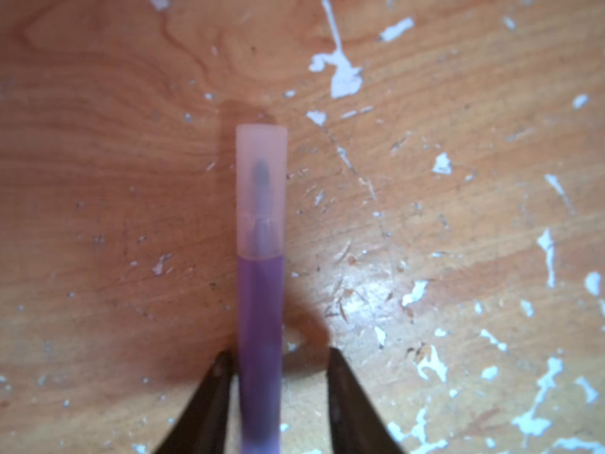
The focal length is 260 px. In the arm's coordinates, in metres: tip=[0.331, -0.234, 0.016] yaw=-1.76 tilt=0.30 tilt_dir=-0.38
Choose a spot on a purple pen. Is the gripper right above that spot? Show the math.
Purple pen: at (261, 334)
Spot straight below the gripper: (272, 365)
Error right in the image ≈ -0.004 m
Error up in the image ≈ 0.017 m
Image right, in the arm's axes = (cos(yaw), sin(yaw)) = (cos(-1.76), sin(-1.76)) = (-0.188, -0.982)
Image up, in the arm's axes = (-sin(yaw), cos(yaw)) = (0.982, -0.188)
Move = error right * image right + error up * image up = -0.004 * (-0.188, -0.982) + 0.017 * (0.982, -0.188) = (0.017, 0.001) m
New position = tip + move = (0.331, -0.234) + (0.017, 0.001) = (0.348, -0.233) m
Length of the move = sqrt(0.017^2 + 0.001^2) = 0.017 m
Lined up (within 0.02 m)? 0.017 < 0.02, so yes
